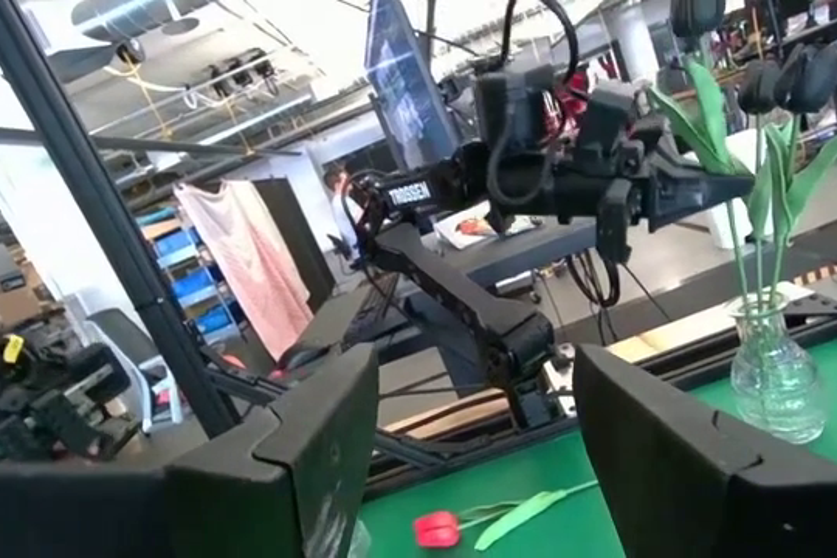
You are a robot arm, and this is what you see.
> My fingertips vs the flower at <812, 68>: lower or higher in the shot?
Lower.
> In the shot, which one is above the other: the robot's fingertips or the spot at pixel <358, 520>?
The robot's fingertips.
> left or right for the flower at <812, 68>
Right.
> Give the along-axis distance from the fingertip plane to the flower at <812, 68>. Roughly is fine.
274 millimeters.
